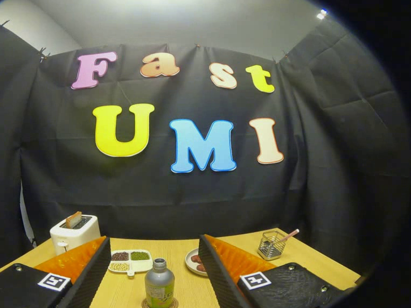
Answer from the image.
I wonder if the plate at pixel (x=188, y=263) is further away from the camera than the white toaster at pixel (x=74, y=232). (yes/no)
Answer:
Yes
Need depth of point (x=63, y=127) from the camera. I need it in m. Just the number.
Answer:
0.659
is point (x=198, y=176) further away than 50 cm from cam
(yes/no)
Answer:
Yes
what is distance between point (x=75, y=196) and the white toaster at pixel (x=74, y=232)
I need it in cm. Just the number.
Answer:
36.9
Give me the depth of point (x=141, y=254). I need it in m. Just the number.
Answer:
0.506
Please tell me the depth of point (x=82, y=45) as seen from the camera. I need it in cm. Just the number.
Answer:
81.0
